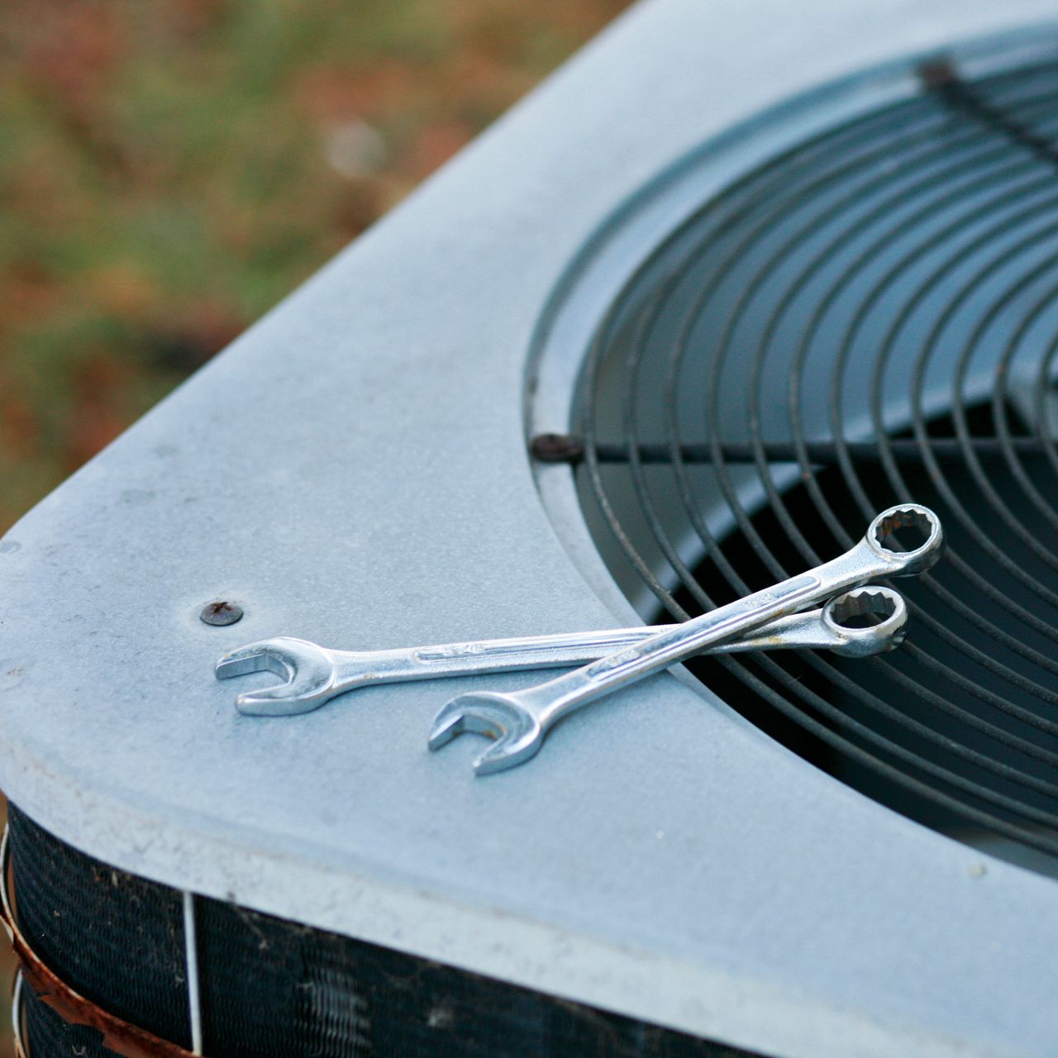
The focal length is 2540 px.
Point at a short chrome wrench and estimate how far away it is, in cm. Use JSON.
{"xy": [538, 654], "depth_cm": 60.8}
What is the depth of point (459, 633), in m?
0.624
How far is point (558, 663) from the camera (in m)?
0.607
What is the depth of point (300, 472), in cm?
68.4
